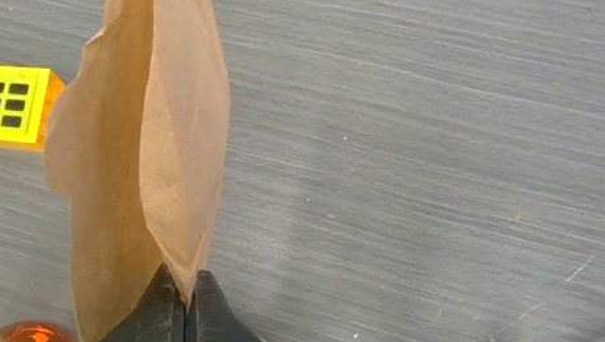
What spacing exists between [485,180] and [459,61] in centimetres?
9.9

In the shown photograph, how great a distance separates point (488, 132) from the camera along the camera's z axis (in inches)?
18.64

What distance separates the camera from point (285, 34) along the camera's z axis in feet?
1.621

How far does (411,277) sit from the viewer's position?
0.442 metres

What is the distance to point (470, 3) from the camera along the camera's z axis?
1.651 feet

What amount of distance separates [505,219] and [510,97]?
0.097 m

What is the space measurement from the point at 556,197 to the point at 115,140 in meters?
0.406

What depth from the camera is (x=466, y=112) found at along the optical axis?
478 millimetres

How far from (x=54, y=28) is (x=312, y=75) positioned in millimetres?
235

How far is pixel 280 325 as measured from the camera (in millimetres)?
429

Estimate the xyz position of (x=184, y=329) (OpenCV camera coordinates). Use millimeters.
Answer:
(-21, 29, 100)

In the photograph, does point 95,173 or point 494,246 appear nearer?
point 95,173

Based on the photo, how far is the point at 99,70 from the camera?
0.389 ft

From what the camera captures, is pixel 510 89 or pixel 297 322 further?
pixel 510 89

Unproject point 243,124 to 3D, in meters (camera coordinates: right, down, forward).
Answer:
(-0.049, -0.038, 0.472)

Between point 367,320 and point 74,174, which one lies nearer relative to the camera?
point 74,174

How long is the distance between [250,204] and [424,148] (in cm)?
14.1

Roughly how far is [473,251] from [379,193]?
8.0cm

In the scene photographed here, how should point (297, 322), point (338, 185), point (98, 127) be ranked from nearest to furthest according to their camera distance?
1. point (98, 127)
2. point (297, 322)
3. point (338, 185)

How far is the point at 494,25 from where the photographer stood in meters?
0.498

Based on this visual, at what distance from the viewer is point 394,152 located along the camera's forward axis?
468 millimetres

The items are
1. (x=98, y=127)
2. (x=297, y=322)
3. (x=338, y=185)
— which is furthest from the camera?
(x=338, y=185)

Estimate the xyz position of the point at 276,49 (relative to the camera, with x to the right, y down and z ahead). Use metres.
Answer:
(-0.023, -0.101, 0.491)
